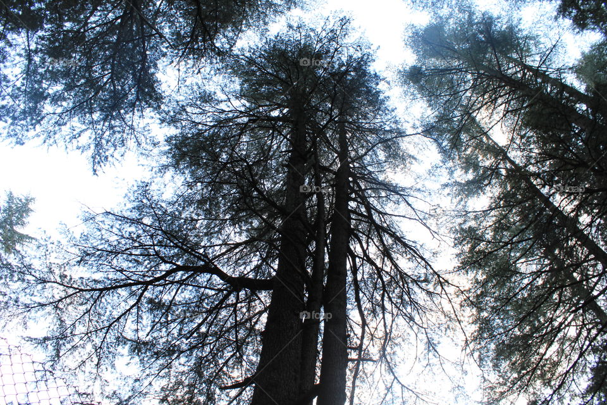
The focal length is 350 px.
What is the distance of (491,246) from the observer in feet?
19.1

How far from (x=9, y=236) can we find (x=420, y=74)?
12291 mm

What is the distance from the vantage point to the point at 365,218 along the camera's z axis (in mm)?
5520

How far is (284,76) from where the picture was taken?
18.5 feet

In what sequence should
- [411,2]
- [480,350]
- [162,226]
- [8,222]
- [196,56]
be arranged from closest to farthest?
1. [162,226]
2. [196,56]
3. [480,350]
4. [411,2]
5. [8,222]

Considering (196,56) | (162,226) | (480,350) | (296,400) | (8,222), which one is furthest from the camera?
(8,222)

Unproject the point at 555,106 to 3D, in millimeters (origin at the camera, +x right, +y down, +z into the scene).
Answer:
(3326, -1264, 4574)

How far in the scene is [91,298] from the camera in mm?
3891

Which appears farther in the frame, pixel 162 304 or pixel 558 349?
pixel 558 349

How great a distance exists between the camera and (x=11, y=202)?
12.8 meters

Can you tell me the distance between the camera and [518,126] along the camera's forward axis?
21.2 feet

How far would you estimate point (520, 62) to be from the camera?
6.37 meters

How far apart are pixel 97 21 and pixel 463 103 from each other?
7678mm

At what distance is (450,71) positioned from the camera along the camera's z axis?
23.7 feet

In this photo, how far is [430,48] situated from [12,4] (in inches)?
321

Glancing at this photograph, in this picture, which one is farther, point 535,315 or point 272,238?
point 535,315

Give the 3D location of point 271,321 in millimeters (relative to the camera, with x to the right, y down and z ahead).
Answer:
(-356, 1320, 3859)

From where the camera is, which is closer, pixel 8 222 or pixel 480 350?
pixel 480 350

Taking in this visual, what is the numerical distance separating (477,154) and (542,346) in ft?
14.8

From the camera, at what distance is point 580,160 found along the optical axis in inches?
148

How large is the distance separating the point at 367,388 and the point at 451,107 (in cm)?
583

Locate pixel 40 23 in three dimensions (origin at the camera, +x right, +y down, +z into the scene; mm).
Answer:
(-3171, -2156, 4184)

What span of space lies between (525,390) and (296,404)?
2.65m
